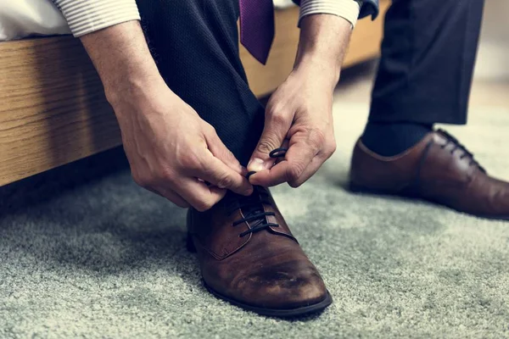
width of the brown leather shoe seen at x=255, y=258? Round it. around 11 cm
What's the distance to the shoe sole seen at x=262, y=309 from the camera position? Round it. around 85 cm
